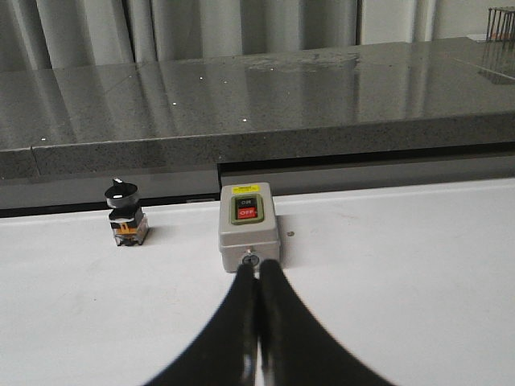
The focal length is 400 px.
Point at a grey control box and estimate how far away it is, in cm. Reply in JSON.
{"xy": [249, 240], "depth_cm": 37.8}
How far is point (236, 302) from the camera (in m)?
0.088
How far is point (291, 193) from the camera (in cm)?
53.7
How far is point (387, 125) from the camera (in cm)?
48.1
